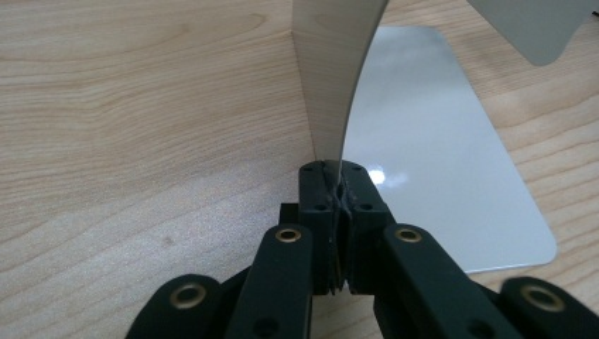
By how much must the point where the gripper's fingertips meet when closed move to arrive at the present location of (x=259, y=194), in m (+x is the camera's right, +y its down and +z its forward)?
(-0.025, 0.003, 0.002)

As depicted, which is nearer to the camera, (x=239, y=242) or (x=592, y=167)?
(x=239, y=242)

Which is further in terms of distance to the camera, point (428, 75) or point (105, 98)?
point (428, 75)

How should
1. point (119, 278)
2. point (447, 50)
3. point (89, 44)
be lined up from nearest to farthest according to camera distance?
point (119, 278), point (89, 44), point (447, 50)

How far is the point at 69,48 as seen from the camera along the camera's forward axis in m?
0.145

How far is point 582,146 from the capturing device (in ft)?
0.462

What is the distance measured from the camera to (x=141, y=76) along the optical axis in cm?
14.0

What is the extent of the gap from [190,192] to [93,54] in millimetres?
92

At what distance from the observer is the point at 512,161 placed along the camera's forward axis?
132mm

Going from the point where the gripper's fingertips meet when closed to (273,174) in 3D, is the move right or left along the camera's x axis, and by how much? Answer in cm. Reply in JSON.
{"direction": "left", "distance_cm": 2.0}

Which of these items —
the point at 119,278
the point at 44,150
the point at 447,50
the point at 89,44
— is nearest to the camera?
the point at 119,278

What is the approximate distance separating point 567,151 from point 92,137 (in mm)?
205

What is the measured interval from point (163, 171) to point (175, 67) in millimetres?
58

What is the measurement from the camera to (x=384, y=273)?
0.069 meters

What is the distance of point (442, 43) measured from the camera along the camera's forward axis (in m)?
0.172

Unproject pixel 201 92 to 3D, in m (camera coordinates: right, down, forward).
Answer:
(-0.044, -0.035, 0.138)

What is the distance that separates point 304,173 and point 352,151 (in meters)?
0.041

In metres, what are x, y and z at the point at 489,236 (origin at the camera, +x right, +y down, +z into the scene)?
(0.071, 0.025, 0.113)

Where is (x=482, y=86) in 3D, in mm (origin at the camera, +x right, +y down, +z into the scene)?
(95, -42, 156)

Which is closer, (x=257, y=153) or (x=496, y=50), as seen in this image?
(x=257, y=153)

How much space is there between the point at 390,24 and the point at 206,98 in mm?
116

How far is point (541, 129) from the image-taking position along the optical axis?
0.474 feet

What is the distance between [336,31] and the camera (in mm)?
83

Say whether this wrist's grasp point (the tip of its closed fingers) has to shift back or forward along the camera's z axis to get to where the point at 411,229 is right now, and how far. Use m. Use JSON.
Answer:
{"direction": "back", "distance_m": 0.042}

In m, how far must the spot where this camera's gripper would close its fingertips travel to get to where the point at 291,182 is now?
0.015

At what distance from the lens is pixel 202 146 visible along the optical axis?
12.4cm

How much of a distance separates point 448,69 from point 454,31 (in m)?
0.037
